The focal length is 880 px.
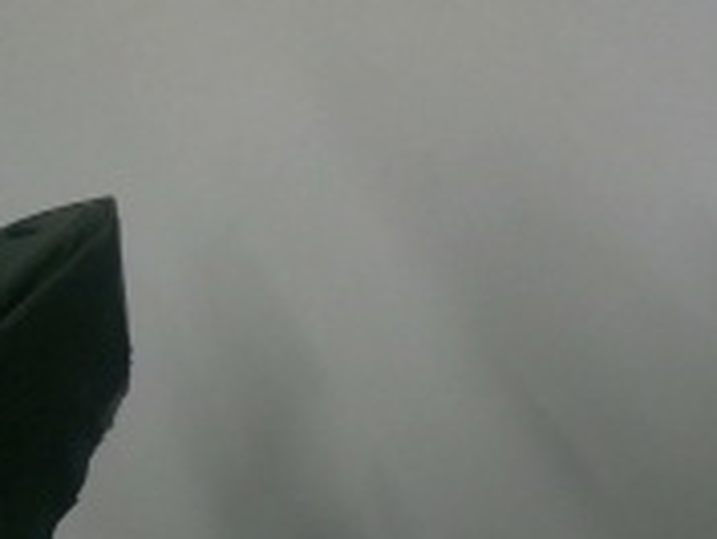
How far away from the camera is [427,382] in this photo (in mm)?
146

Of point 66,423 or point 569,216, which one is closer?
point 66,423

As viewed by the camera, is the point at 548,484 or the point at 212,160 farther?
the point at 212,160

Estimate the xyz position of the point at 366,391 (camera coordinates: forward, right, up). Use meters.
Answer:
(0.146, 0.002, -0.020)

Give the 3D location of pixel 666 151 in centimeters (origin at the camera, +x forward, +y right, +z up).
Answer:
(16.5, 5.9, 2.3)

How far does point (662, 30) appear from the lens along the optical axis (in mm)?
180

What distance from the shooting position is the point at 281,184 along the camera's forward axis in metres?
0.165

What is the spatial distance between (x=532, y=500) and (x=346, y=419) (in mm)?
31

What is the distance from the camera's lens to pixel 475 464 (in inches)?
5.48

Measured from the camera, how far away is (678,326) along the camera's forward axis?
14.9 centimetres

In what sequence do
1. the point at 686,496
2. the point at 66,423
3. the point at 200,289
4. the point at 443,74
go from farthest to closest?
the point at 443,74, the point at 200,289, the point at 686,496, the point at 66,423

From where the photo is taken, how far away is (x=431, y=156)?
0.167m

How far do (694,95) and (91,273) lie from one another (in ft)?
0.430

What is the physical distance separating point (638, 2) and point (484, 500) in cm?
11.3

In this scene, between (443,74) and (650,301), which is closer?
(650,301)

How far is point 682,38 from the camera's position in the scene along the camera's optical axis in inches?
7.05

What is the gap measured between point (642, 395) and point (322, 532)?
55mm

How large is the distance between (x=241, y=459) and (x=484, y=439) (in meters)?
0.038

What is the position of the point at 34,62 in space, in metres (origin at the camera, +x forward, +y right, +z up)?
(0.181, -0.066, 0.043)

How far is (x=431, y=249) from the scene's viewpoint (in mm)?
158

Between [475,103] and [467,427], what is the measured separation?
66 mm

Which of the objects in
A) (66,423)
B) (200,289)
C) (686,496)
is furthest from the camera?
(200,289)

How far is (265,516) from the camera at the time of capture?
0.137m
